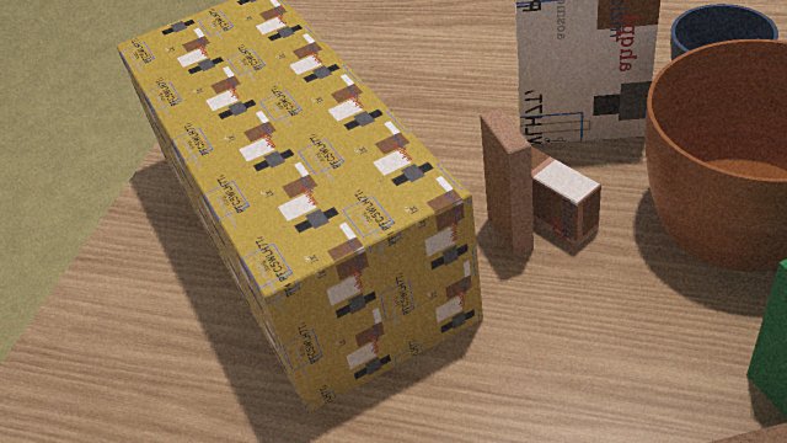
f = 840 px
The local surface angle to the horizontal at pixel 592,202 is 89 deg.
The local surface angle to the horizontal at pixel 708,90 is 85 deg.
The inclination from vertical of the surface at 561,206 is 0 deg.
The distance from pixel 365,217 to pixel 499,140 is 3.8 inches.
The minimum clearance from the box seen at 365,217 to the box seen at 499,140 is 1.6 inches.
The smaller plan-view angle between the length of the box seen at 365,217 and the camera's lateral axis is 61 deg.
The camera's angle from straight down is 45 deg.
